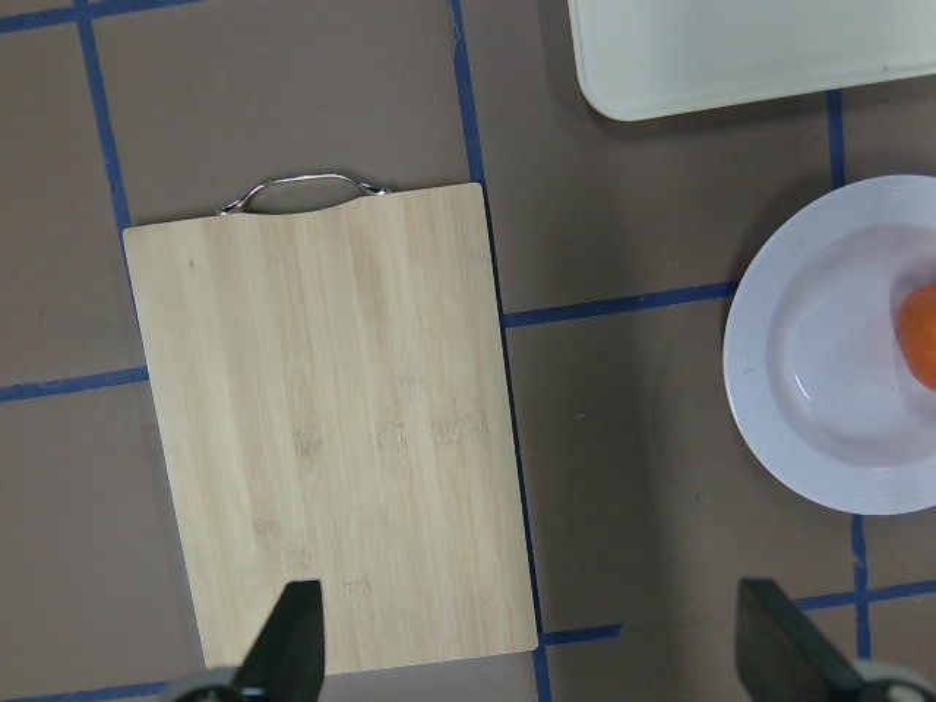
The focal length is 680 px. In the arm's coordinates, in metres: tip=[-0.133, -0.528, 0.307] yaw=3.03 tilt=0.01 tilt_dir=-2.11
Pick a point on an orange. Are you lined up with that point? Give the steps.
Orange: pixel (911, 318)
Going straight down, the gripper lands at: (490, 390)
Offset right in the image ≈ 0.267 m
Offset up in the image ≈ 0.047 m
Image right, in the arm's axes = (cos(yaw), sin(yaw)) = (cos(3.03), sin(3.03)) = (-0.994, 0.111)
Image up, in the arm's axes = (-sin(yaw), cos(yaw)) = (-0.111, -0.994)
Move = offset right × image right + offset up × image up = 0.267 × (-0.994, 0.111) + 0.047 × (-0.111, -0.994) = (-0.271, -0.017) m
New position = tip + move = (-0.133, -0.528) + (-0.271, -0.017) = (-0.404, -0.545) m
Distance to move = √((-0.271)² + (-0.017)²) = 0.272 m
Lined up (within 0.02 m)? 0.272 ≥ 0.02, so no
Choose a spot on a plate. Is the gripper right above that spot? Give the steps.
Plate: pixel (829, 408)
Going straight down, the gripper lands at: (490, 390)
Offset right in the image ≈ 0.233 m
Offset up in the image ≈ -0.016 m
Image right, in the arm's axes = (cos(yaw), sin(yaw)) = (cos(3.03), sin(3.03)) = (-0.994, 0.111)
Image up, in the arm's axes = (-sin(yaw), cos(yaw)) = (-0.111, -0.994)
Move = offset right × image right + offset up × image up = 0.233 × (-0.994, 0.111) + (-0.016) × (-0.111, -0.994) = (-0.230, 0.042) m
New position = tip + move = (-0.133, -0.528) + (-0.230, 0.042) = (-0.363, -0.486) m
Distance to move = √((-0.230)² + 0.042²) = 0.234 m
Lined up (within 0.02 m)? 0.234 ≥ 0.02, so no
